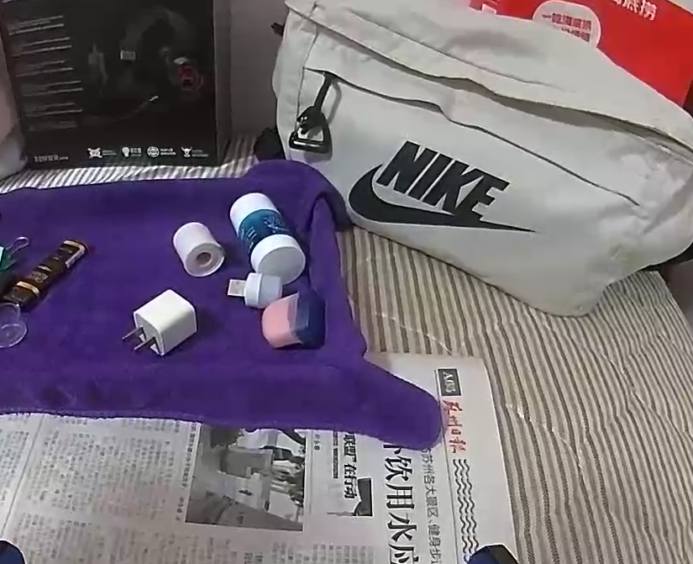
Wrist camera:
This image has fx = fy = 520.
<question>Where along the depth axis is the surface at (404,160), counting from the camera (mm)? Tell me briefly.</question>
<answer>385mm or so.</answer>
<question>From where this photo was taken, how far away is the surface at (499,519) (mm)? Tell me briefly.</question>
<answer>Around 251mm.</answer>
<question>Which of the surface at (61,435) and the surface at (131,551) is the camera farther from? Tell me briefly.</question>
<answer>Probably the surface at (61,435).</answer>
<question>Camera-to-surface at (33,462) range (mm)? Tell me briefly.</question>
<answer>236mm, roughly.</answer>
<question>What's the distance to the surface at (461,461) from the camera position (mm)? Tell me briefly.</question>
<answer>Roughly 275mm.</answer>
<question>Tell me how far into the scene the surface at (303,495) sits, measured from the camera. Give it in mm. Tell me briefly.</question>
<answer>Approximately 251mm.</answer>
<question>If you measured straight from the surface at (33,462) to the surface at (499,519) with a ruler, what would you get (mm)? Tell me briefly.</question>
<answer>263mm or so.</answer>
